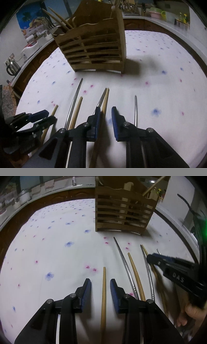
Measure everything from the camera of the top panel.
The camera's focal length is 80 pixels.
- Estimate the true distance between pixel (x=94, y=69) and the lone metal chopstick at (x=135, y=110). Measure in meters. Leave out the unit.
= 0.14
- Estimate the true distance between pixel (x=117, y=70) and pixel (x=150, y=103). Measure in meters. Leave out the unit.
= 0.10
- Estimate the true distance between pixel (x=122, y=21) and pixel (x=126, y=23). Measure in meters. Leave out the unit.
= 1.08
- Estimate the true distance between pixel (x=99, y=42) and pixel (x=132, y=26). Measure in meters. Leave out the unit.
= 1.13
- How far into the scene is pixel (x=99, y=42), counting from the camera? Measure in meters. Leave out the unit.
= 0.12
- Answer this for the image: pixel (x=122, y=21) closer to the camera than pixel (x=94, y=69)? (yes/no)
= Yes
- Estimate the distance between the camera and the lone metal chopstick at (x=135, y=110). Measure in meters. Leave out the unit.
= 0.12
